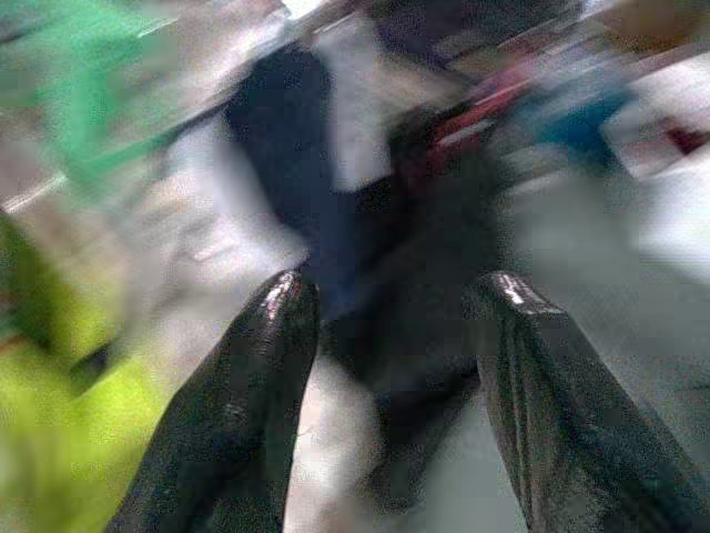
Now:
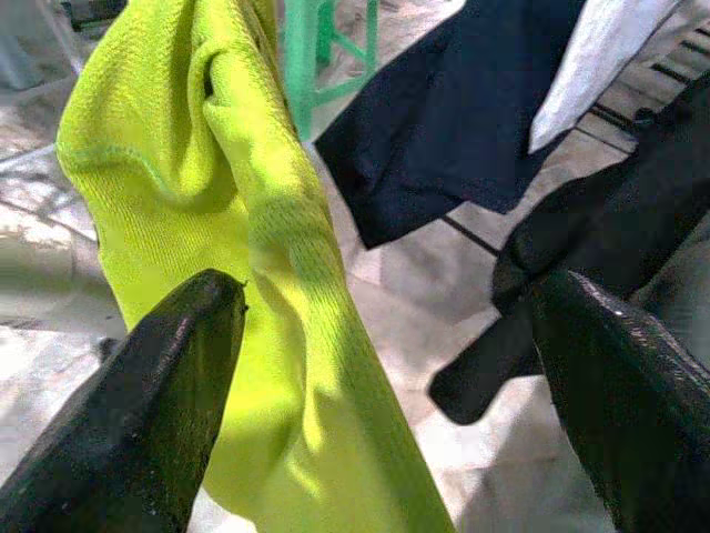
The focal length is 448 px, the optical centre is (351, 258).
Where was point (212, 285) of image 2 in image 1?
on the gripper
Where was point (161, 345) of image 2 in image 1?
on the gripper
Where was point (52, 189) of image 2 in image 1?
out of view
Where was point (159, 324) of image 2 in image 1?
on the gripper
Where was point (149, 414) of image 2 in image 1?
on the gripper
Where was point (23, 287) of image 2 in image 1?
out of view
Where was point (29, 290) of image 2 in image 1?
out of view
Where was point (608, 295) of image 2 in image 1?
on the gripper
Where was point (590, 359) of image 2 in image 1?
on the gripper
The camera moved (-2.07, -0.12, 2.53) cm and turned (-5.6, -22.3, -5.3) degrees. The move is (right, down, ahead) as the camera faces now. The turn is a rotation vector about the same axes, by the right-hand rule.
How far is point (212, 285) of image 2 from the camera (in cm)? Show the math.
In image 1: it moves with the camera, so can't triangulate
Depth by eye ≈ 8.7 cm
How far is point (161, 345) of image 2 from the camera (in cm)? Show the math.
In image 1: it moves with the camera, so can't triangulate
Depth by eye ≈ 6.8 cm
